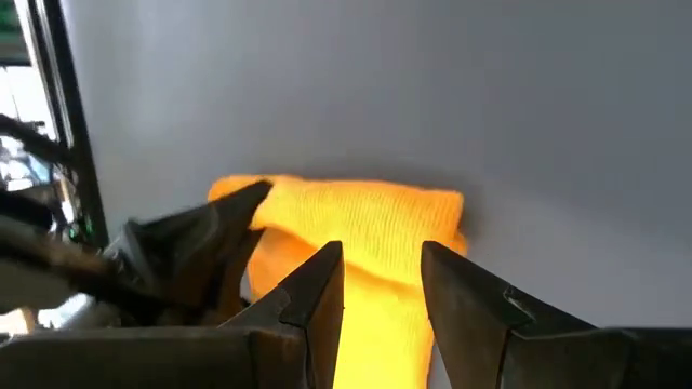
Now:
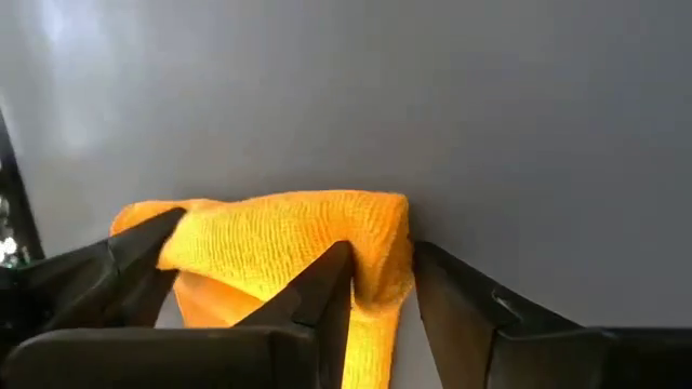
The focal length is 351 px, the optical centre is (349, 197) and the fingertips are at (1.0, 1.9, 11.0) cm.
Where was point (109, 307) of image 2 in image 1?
[216, 256]
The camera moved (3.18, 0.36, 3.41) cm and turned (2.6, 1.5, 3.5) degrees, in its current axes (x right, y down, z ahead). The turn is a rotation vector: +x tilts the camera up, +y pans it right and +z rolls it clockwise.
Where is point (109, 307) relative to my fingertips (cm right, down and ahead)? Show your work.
Match in image 1: (216, 256)
Lens distortion: small
Without the rotation = (216, 256) rotated by (-2.6, -1.5, -3.5) degrees = (209, 282)
Parallax in x = 209 − 109 = 100 px
Pixels from centre = 209 − 349 = -140 px
Depth = (focal length × move right − pixels from centre × move ahead) / parallax = (351 × 3.18 − (-140) × 3.41) / 100 = (1116.18 − (-477.4)) / 100 = 1593.58 / 100 = 15.9 cm
Right of the camera ≈ -11.0 cm
Down from the camera ≈ 5.1 cm
Offset = (right, down, depth) − fingertips = (-11.0, 5.1, 15.9) − (1.0, 1.9, 11.0) = (-12.0, 3.2, 4.9) cm
Between the fingers? no
